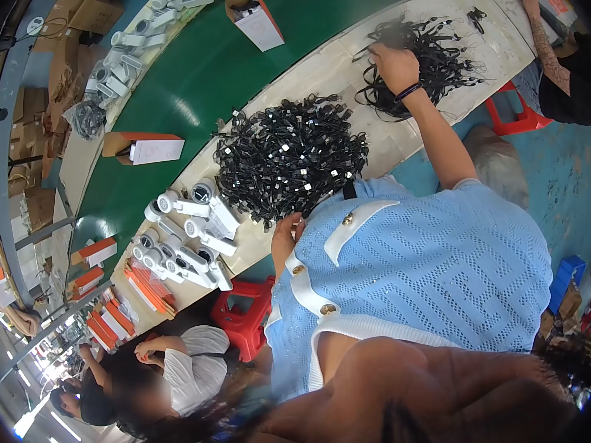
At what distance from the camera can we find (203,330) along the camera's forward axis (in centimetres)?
97.5

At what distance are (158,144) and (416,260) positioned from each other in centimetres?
60.8

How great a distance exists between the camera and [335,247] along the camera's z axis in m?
0.254

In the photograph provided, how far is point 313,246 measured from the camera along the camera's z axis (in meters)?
0.291

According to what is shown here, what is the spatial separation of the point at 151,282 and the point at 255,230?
1.588 ft

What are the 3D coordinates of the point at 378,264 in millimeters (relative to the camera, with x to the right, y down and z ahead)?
(81, 43, 212)

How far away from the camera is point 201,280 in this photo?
2.197 feet

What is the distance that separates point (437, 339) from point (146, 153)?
64.3cm

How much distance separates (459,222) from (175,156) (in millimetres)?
668

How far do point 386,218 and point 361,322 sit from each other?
10.3 cm

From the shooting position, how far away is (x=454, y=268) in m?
0.144

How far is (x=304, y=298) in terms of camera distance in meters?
0.252

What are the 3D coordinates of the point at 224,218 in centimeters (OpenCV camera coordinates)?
(-19.4, -0.8, 60.6)

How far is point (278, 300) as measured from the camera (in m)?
0.317

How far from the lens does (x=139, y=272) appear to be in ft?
2.302

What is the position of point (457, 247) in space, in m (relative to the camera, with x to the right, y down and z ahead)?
(0.132, 0.022, 0.151)

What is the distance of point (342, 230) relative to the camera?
24.8cm
